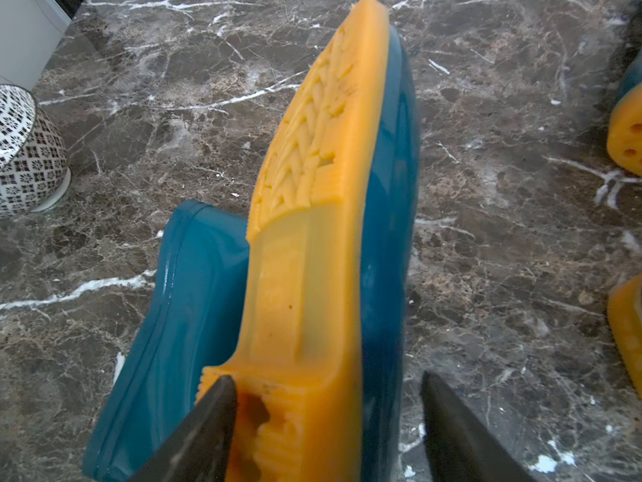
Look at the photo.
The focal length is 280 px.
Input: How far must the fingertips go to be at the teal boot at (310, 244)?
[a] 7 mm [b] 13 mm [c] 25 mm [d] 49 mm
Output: d
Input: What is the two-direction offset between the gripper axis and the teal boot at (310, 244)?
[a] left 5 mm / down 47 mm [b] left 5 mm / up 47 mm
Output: b
